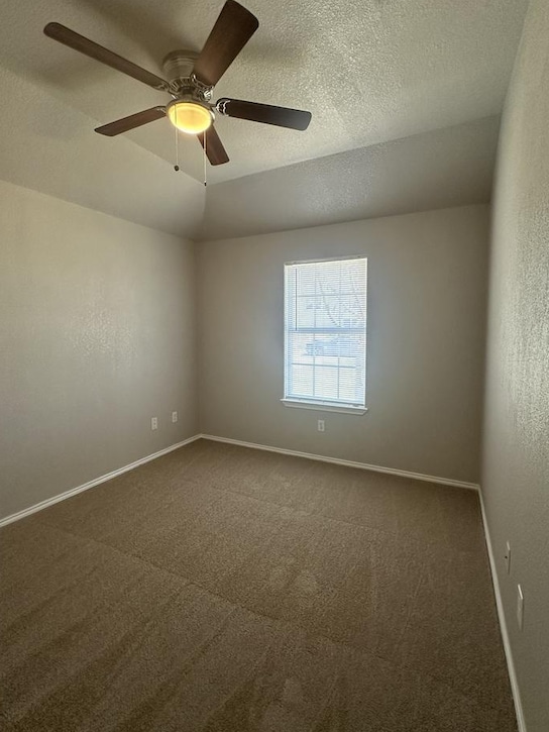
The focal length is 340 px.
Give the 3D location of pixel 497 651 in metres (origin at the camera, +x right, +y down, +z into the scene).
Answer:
(0.99, 1.27, 1.59)

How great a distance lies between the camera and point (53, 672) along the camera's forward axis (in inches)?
59.6

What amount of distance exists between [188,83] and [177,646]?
2606 mm

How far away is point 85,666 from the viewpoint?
1536 millimetres

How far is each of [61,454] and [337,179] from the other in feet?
11.0

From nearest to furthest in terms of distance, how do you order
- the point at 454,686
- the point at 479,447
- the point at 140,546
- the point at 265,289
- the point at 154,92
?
the point at 454,686 < the point at 154,92 < the point at 140,546 < the point at 479,447 < the point at 265,289

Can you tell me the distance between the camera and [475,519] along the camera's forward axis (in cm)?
266

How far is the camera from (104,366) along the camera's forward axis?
329 centimetres

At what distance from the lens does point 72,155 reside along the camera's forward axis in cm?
243

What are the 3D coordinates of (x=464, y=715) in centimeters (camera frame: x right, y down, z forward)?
(71, 130, 134)

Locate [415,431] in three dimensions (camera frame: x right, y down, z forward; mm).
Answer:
(1353, 617, 3314)

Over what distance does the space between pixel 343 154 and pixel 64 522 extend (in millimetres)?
3532

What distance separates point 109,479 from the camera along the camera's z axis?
3.35m

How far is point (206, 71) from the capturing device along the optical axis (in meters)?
1.39

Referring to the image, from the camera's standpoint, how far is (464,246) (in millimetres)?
2960

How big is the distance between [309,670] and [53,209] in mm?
3507

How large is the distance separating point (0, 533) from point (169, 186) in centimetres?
308

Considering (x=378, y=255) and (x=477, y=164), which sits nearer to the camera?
(x=477, y=164)

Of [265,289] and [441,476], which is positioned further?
[265,289]

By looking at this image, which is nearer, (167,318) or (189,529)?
(189,529)

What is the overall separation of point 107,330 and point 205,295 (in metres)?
1.34

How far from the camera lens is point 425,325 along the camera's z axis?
3185mm

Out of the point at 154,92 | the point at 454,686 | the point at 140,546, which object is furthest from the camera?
the point at 140,546
